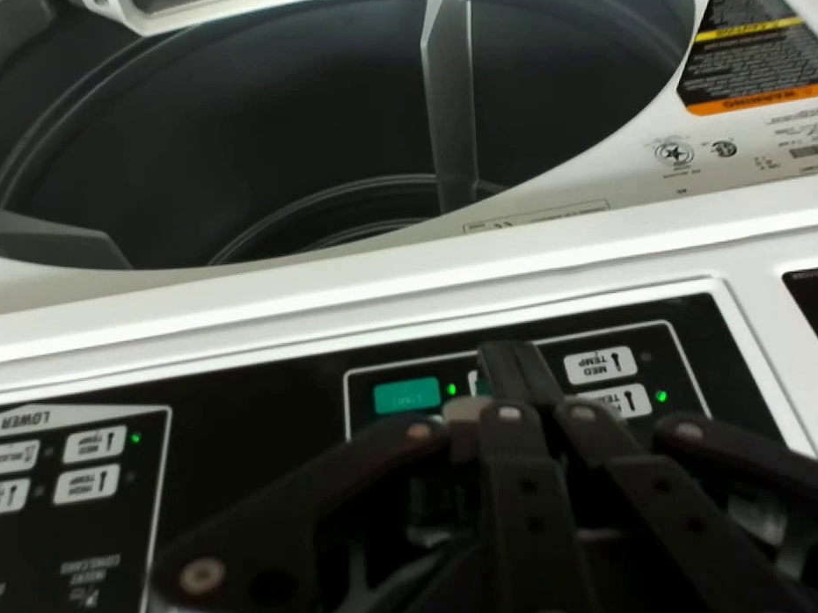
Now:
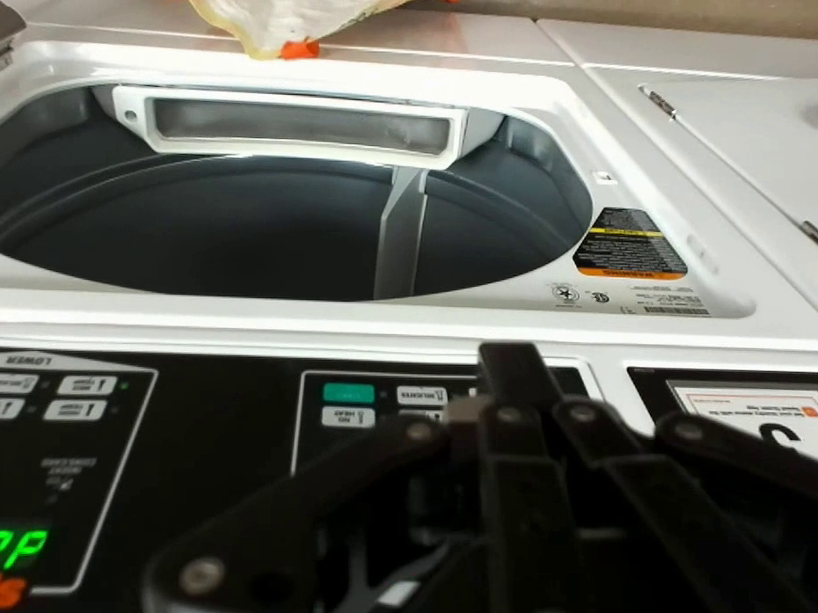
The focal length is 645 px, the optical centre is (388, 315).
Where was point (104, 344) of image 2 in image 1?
[104, 378]
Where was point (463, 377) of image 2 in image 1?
[558, 340]
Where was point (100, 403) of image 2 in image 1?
[113, 468]
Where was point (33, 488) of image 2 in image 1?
[59, 608]
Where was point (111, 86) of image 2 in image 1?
out of view
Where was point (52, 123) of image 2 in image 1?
[13, 39]
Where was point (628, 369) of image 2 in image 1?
[785, 278]
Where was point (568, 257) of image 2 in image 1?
[671, 91]
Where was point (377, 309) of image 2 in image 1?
[421, 250]
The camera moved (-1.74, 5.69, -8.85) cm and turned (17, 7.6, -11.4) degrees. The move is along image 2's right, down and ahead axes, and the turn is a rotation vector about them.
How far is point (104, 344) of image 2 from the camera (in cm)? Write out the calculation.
Same point in image 1: (104, 378)
Lens distortion: small
Without the rotation = (104, 378) rotated by (-17, -7.6, 11.4) degrees = (-57, 517)
Parallax in y = 517 − 344 = 173 px
Pixels from centre = 517 − 315 = 202 px
Depth = (focal length × move down − pixels from centre × move ahead) / parallax = (645 × 5.69 − 202 × (-8.85)) / 173 = (3670.05 − (-1787.7)) / 173 = 5457.75 / 173 = 31.5 cm
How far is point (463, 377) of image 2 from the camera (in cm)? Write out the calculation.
Same point in image 1: (558, 340)
Lens distortion: small
Without the rotation = (558, 340) rotated by (-17, -7.6, 11.4) degrees = (449, 562)
Parallax in y = 562 − 377 = 185 px
Pixels from centre = 562 − 315 = 247 px
Depth = (focal length × move down − pixels from centre × move ahead) / parallax = (645 × 5.69 − 247 × (-8.85)) / 185 = (3670.05 − (-2185.95)) / 185 = 5856 / 185 = 31.7 cm
